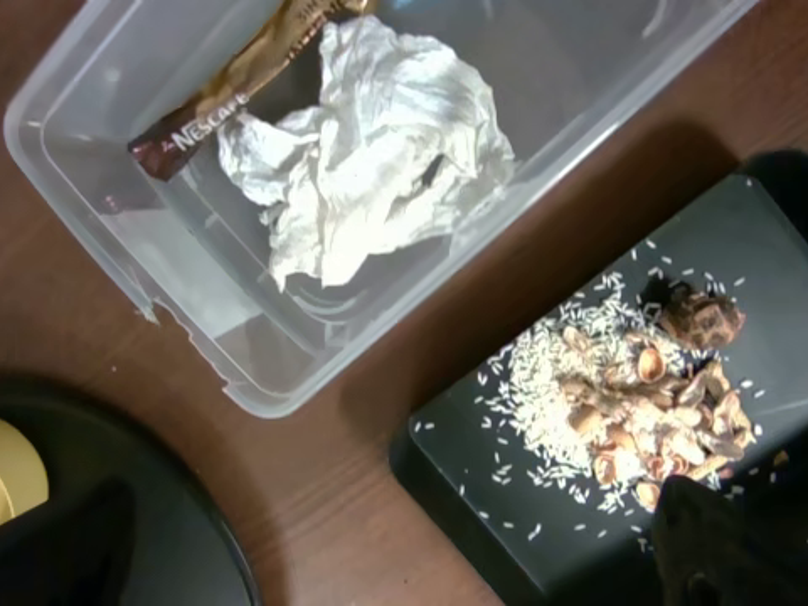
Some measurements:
Which way must you shift to be aligned with the white napkin seen at [332, 167]: left or right? Use a full sentence.
Horizontally, the white napkin seen at [332, 167] is offset from the gripper to the left.
find the forward offset of the white napkin seen at [332, 167] from the fingertips along the approach axis
Use a full sentence.
The remaining forward travel before the fingers are even with the white napkin seen at [332, 167] is 221mm.
